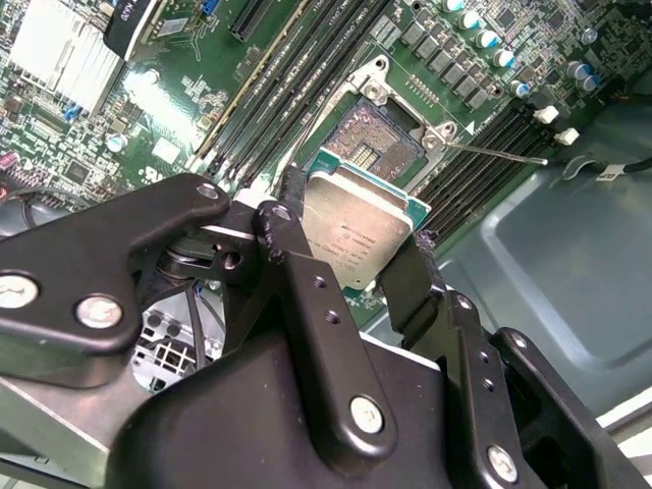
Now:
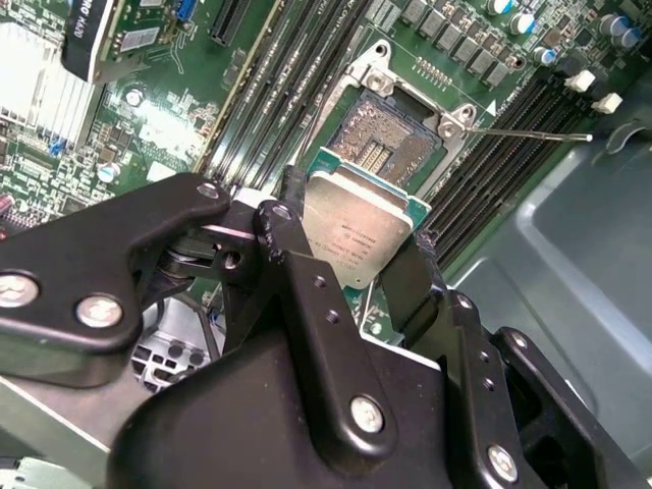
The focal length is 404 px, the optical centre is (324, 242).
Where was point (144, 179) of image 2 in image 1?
[149, 154]
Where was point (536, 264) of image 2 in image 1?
[494, 268]
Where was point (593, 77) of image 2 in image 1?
[557, 113]
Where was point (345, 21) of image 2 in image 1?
[352, 35]
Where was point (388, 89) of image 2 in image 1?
[383, 99]
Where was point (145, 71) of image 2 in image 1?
[164, 54]
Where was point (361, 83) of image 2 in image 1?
[359, 90]
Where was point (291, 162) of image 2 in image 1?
[289, 155]
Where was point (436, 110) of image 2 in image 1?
[422, 123]
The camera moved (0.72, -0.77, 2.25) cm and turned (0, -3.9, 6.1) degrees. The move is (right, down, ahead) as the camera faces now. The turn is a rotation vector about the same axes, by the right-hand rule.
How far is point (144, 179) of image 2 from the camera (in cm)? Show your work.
In image 1: (149, 154)
Lens distortion: small
With the camera's turn undone = (149, 154) rotated by (0, 3.9, -6.1) degrees = (173, 174)
Disparity in x = 173 - 144 = 29 px
Pixels from centre = 173 - 324 = -151 px
Depth = (focal length × move right - pixels from centre × move ahead) / disparity = (404 × 0.72 - (-151) × 2.25) / 29 = (290.88 - (-339.75)) / 29 = 630.63 / 29 = 21.7 cm
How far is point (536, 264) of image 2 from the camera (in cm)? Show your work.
In image 1: (494, 268)
Lens distortion: small
With the camera's turn undone = (494, 268) rotated by (0, 3.9, -6.1) degrees = (529, 249)
Disparity in y = 249 - 264 = -15 px
Pixels from centre = 249 - 242 = 7 px
Depth = (focal length × move down - pixels from centre × move ahead) / disparity = (404 × (-0.77) - 7 × 2.25) / (-15) = (-311.08 - 15.75) / (-15) = -326.83 / (-15) = 21.8 cm
